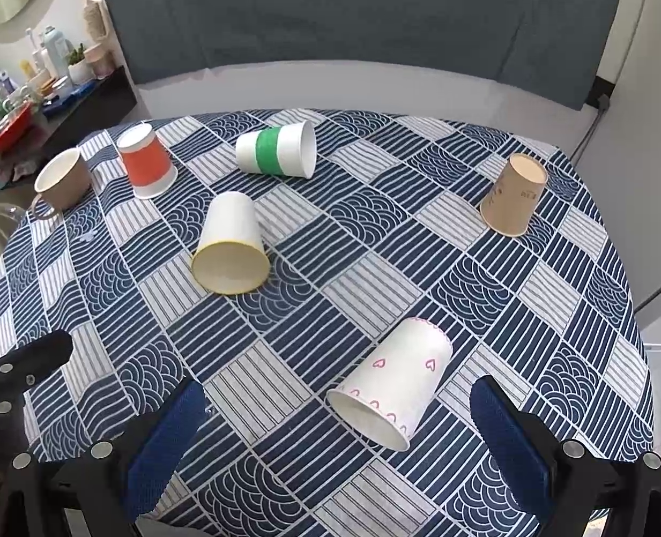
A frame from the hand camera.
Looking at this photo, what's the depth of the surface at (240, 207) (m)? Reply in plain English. Around 0.322 m.
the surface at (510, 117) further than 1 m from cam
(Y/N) N
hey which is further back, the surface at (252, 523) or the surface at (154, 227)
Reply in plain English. The surface at (154, 227) sits farther back.
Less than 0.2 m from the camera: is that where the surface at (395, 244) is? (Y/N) N
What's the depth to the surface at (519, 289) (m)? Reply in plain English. The surface at (519, 289) sits about 0.329 m away.
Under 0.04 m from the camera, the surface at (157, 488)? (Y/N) N
